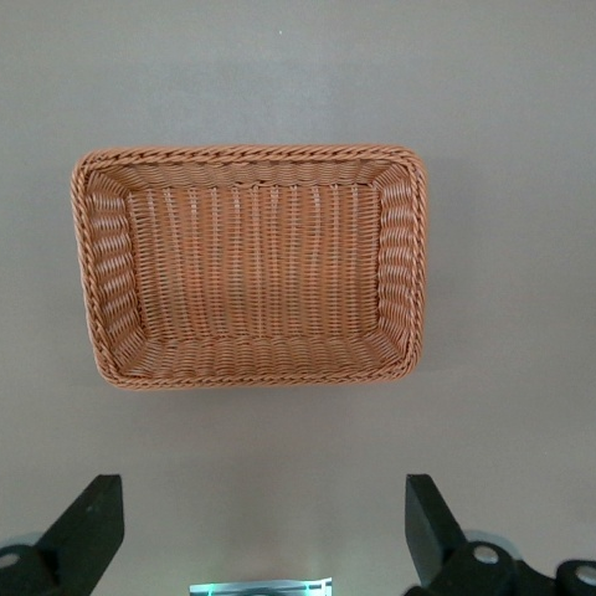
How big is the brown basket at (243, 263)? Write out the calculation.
True span ≈ 33.7 cm
Edge pixels: (82, 270), (424, 258)
Apparent span = √((424 − 82)² + (270 − 258)²) = 342 px
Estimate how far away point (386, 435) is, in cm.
59.6
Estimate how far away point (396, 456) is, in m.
0.603
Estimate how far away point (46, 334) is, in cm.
54.3
